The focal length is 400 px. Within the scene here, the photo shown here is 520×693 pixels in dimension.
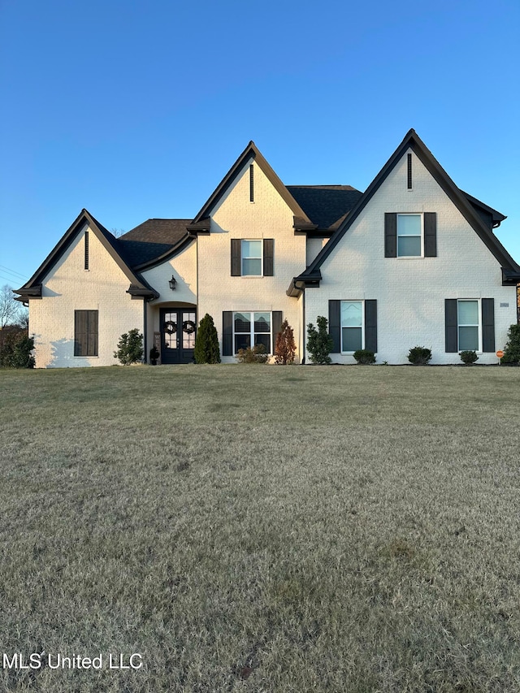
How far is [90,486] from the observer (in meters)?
3.49

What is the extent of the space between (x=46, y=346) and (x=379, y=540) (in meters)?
16.8

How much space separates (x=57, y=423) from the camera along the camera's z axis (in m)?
5.86

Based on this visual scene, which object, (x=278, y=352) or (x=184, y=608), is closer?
(x=184, y=608)

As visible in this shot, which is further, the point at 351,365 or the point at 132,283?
the point at 132,283

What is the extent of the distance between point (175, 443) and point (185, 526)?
2190 millimetres

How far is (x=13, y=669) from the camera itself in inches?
62.9

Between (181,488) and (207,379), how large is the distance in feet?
23.2

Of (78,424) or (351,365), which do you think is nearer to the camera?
(78,424)

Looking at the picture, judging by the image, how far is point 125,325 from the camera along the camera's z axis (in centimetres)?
1634

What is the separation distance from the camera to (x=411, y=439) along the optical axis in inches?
196

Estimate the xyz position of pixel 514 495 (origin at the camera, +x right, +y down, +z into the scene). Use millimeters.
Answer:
(2041, 1198, 3240)

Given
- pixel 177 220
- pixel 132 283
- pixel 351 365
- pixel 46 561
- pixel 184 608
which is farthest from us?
pixel 177 220

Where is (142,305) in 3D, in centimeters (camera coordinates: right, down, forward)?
(-475, -164, 1634)

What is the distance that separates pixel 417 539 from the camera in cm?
254

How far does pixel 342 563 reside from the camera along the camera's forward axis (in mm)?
2256

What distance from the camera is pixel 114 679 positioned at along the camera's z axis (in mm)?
1527

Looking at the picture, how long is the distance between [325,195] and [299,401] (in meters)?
13.9

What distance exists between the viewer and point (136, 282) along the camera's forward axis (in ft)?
53.3

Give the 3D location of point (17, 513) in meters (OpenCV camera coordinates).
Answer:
(-1.77, 1.22, 2.96)

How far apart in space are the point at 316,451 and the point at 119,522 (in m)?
2.33

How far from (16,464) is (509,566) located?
14.0 feet

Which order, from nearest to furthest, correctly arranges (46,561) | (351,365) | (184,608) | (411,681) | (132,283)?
(411,681) → (184,608) → (46,561) → (351,365) → (132,283)
